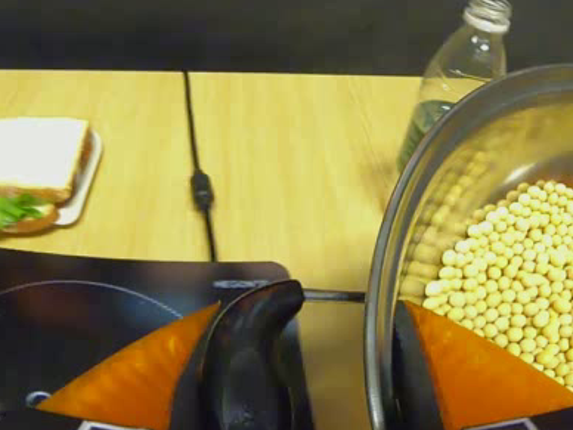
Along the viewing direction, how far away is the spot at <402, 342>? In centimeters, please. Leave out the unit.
11.7
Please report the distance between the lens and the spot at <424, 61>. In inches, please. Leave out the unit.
24.4
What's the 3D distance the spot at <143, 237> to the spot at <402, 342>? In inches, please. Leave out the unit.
11.6
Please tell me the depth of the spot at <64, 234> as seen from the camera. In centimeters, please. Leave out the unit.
36.1
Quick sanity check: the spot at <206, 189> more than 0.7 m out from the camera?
no
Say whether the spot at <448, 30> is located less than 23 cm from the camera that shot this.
no
